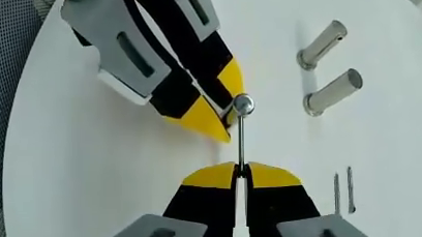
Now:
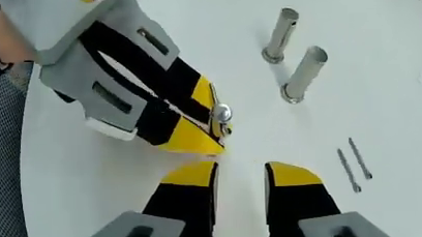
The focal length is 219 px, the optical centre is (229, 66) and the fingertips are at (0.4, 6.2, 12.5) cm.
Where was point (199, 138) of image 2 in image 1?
[211, 121]
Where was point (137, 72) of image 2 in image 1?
[168, 35]
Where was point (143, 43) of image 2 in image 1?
[184, 5]
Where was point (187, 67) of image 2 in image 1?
[222, 44]
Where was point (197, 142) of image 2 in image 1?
[207, 125]
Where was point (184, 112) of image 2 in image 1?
[205, 91]
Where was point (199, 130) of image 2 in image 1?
[213, 114]
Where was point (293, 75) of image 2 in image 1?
[322, 89]
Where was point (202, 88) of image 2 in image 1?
[231, 72]
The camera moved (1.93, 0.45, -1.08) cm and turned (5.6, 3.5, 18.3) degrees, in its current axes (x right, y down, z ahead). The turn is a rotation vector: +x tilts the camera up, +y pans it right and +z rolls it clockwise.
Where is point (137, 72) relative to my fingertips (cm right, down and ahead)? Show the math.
In image 1: (168, 35)
Lens distortion: too large to triangulate
Depth by eye ~ 14.1 cm
Right of the camera ~ -6.3 cm
Down from the camera ~ 0.4 cm
Offset = (right, down, depth) - fingertips = (-6.3, 0.4, 14.1) - (0.4, 6.2, 12.5) = (-6.7, -5.8, 1.6) cm
Between the fingers? no
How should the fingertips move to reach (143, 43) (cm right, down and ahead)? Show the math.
In image 1: (184, 5)
Lens distortion: too large to triangulate
Depth by eye ~ 13.4 cm
Right of the camera ~ -5.6 cm
Down from the camera ~ -1.5 cm
Offset = (right, down, depth) - fingertips = (-5.6, -1.5, 13.4) - (0.4, 6.2, 12.5) = (-6.0, -7.7, 0.9) cm
Between the fingers? no
